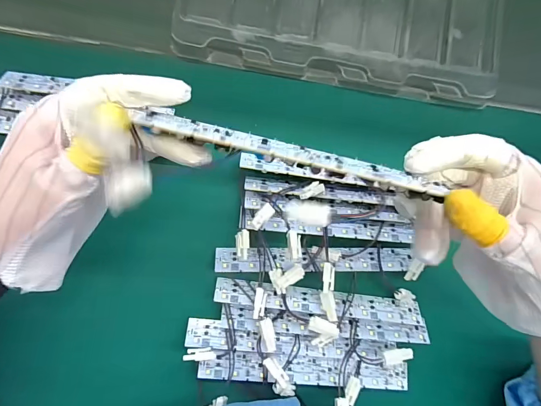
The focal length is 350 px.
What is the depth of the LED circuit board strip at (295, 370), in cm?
31.6
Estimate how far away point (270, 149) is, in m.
0.191
